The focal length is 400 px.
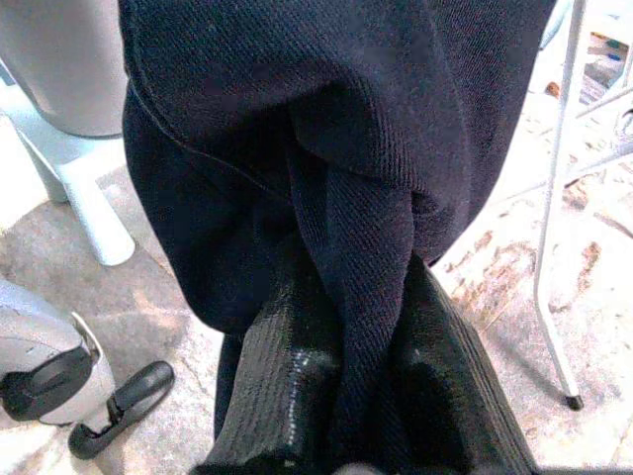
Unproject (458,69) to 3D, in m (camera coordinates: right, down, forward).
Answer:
(0.029, -0.032, 0.080)

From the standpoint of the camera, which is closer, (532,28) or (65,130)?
(532,28)

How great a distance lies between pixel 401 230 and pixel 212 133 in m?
0.034

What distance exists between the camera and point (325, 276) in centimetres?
6.5

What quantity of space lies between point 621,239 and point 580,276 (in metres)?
0.192

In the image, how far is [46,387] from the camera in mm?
390

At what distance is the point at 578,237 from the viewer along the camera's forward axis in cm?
101.6

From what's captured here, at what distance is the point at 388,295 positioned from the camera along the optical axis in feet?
0.198

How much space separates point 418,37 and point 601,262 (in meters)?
1.152

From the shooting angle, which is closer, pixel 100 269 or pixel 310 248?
pixel 310 248

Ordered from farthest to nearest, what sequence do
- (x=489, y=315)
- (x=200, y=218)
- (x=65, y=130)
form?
(x=489, y=315) > (x=65, y=130) > (x=200, y=218)

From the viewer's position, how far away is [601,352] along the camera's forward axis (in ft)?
2.793

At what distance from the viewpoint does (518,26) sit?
0.084 m

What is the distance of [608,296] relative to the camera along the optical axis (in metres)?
0.928

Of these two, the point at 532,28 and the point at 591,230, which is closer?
the point at 532,28

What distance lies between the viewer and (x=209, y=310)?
0.390ft

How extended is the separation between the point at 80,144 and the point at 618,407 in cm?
113.2

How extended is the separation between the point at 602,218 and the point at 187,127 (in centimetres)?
126.9

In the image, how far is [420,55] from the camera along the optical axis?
6.4 centimetres

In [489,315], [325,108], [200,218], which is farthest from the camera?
[489,315]

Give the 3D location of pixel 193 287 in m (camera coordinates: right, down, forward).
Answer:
(-0.035, 0.017, 0.117)

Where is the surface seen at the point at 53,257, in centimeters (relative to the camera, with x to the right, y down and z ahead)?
(-55.5, 6.1, 85.6)

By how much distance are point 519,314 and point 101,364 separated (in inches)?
32.17
